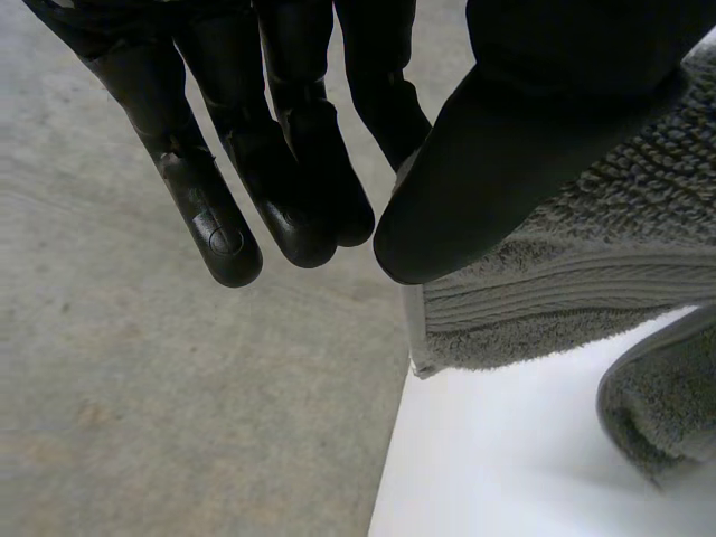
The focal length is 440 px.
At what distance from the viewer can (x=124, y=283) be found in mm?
603

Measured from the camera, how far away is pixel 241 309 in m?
0.64

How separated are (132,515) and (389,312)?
0.44 m

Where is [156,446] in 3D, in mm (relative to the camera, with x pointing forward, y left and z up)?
(570, 266, -229)

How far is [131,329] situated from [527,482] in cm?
51.4

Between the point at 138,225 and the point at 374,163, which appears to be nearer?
the point at 138,225

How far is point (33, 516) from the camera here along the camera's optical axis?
0.52 metres

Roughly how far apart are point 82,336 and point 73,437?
12.7cm

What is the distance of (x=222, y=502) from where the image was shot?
58.0cm

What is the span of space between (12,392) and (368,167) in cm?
59.7

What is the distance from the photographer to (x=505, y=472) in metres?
0.41

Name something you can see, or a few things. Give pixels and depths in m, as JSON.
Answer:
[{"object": "grey floor", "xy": [168, 391], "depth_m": 0.589}]

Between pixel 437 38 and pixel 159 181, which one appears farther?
pixel 437 38

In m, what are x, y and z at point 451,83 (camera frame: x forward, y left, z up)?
(0.862, -0.182, 0.373)

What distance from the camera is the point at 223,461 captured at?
59.1 cm

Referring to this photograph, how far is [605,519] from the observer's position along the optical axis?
1.016ft

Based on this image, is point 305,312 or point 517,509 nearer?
point 517,509

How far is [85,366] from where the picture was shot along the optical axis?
56.7 cm
